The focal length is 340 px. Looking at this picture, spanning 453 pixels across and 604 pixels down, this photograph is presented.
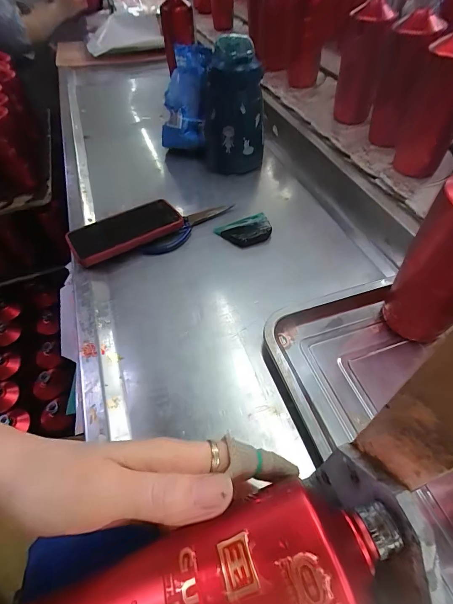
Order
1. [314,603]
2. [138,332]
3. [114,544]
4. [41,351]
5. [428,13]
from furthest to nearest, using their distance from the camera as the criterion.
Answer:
1. [41,351]
2. [428,13]
3. [138,332]
4. [114,544]
5. [314,603]

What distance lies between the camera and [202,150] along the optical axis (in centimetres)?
69.7

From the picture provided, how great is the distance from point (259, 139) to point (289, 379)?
0.479 m

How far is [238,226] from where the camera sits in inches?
21.33

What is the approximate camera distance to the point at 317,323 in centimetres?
41.7

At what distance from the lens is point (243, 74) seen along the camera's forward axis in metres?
0.571

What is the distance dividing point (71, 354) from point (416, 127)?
0.773m

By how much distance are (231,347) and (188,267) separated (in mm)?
148

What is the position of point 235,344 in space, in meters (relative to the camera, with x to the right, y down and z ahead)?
(0.011, 0.051, 0.402)

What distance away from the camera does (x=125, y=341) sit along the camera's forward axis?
0.407 meters

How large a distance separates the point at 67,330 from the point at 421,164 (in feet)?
2.517

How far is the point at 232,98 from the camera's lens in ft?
1.898

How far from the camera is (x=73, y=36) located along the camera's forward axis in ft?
4.155

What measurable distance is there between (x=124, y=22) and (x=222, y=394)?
4.899 feet

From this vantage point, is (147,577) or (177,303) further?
(177,303)

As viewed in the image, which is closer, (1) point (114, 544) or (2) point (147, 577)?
(2) point (147, 577)

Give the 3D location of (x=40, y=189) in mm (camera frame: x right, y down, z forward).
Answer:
(-481, -291, 869)

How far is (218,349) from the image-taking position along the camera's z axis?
39.8cm

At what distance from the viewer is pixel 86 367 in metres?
0.384

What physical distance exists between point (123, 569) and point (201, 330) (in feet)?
0.843

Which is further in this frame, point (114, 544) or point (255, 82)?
point (255, 82)

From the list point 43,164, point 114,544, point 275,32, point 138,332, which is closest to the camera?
point 114,544

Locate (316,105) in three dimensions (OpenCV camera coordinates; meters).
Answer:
(0.220, -0.480, 0.822)
